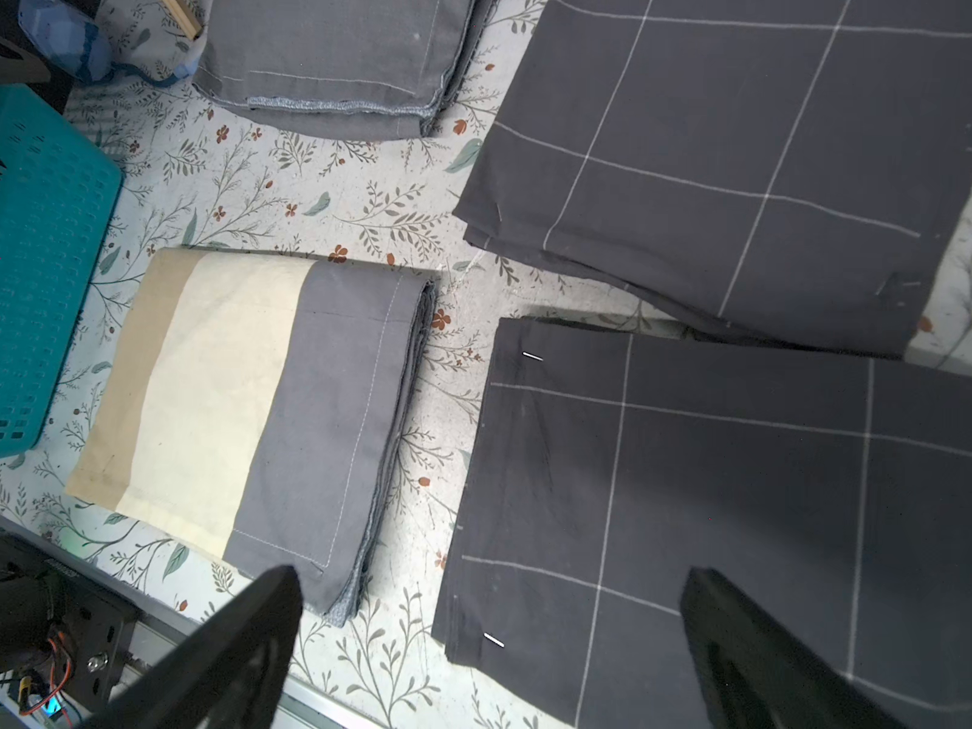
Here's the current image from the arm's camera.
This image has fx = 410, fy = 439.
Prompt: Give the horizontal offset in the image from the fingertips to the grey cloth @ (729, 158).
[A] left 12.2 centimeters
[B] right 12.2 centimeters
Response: [B]

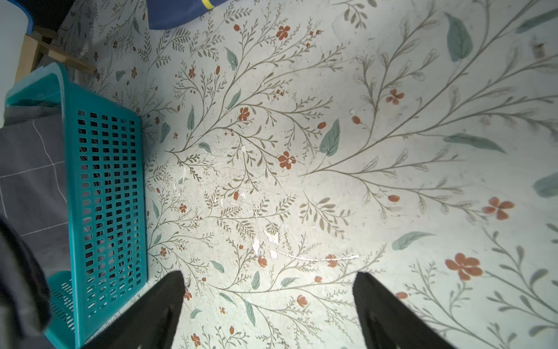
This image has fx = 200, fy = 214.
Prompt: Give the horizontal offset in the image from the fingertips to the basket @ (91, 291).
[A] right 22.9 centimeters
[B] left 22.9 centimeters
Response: [B]

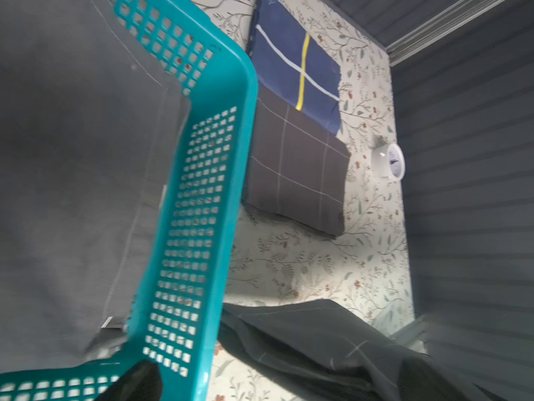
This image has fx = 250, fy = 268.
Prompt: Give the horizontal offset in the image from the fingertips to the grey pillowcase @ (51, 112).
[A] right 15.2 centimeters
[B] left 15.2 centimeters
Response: [B]

